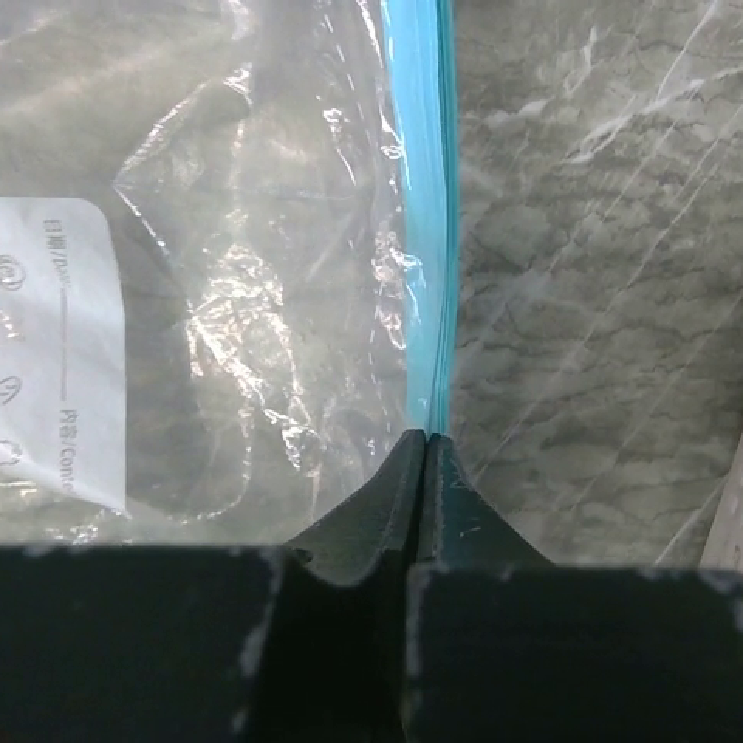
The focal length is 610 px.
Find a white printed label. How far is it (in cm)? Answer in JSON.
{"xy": [42, 301], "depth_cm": 17.8}
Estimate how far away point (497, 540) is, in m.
0.082
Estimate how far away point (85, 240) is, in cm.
17.5
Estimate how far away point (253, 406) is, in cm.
19.2
